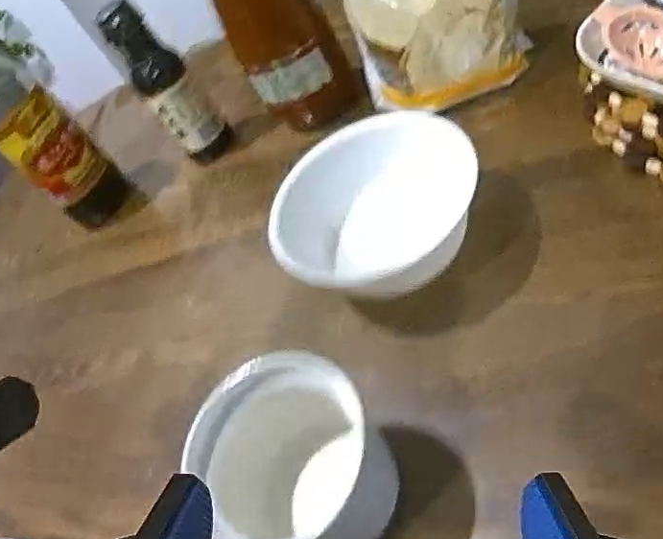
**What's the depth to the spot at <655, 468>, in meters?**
I'd say 0.209 meters.

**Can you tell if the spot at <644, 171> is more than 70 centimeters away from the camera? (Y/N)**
N

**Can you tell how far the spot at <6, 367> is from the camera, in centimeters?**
The spot at <6, 367> sits about 45.4 centimeters away.

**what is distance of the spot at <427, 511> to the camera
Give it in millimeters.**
The depth is 242 millimeters.

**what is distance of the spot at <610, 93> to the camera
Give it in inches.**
Approximately 12.0 inches.

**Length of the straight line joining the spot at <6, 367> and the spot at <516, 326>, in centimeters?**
~41.7 centimeters

